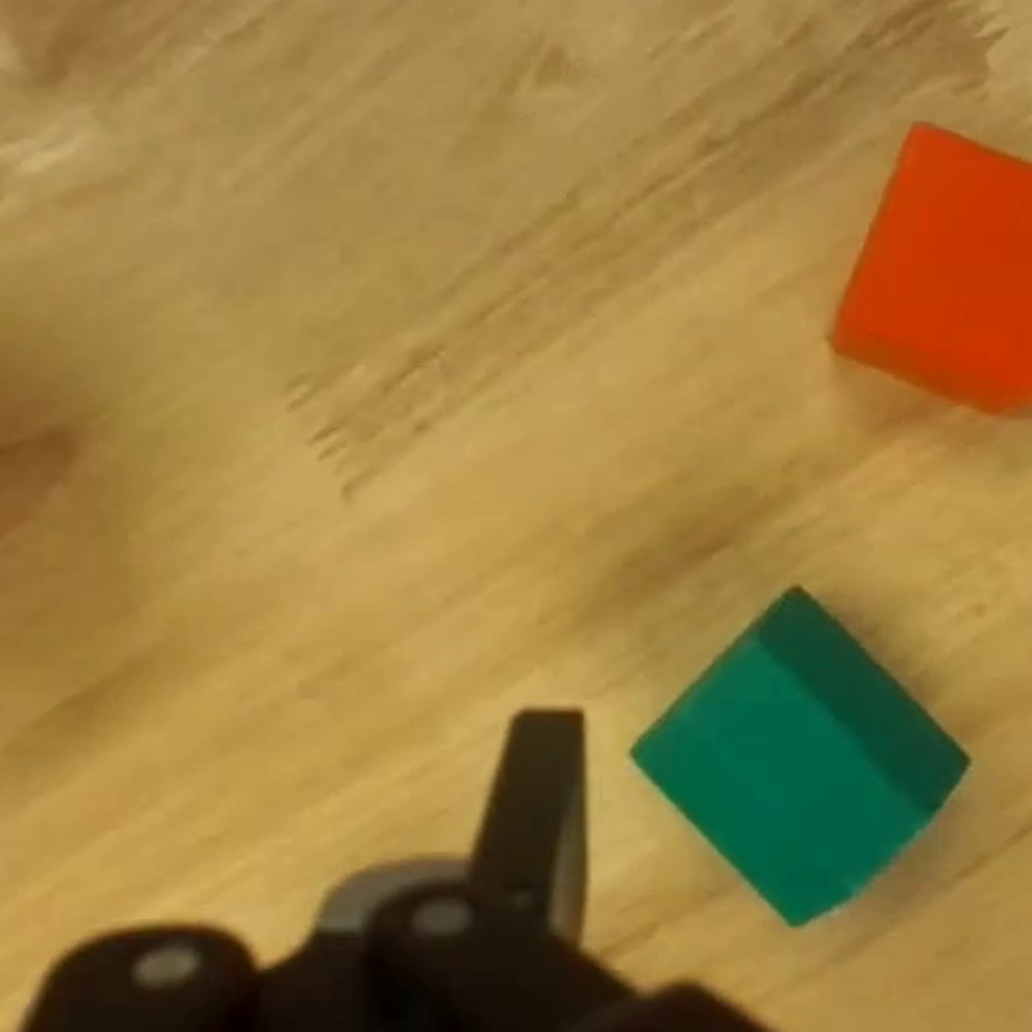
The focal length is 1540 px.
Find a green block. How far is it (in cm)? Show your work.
Position in the image: (785, 770)
Edge pixels: (711, 668), (896, 857)
Size in the image = √((896 - 711)² + (857 - 668)²) = 264 px
True size ≈ 3.8 cm
Depth = focal length × true size / size in the image = 1540 × 3.8 / 264 = 22.2 cm
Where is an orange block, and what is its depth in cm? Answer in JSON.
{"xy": [970, 269], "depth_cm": 23.0}
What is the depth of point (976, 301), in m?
0.230
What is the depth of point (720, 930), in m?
0.259
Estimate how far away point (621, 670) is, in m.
0.260
